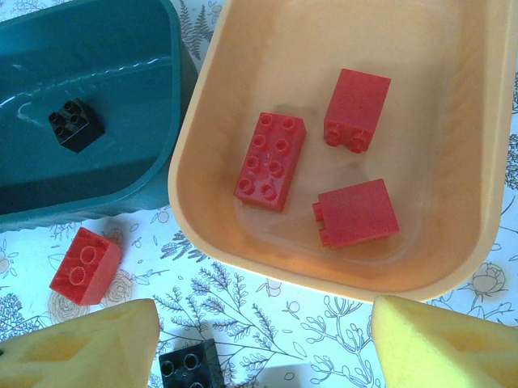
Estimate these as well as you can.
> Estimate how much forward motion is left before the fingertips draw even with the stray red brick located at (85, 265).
Roughly 0.113 metres ahead of the tips.
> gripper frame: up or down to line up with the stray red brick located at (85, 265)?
Shift down.
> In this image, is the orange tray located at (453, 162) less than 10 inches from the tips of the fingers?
yes
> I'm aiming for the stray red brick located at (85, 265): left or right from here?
Left for the stray red brick located at (85, 265).
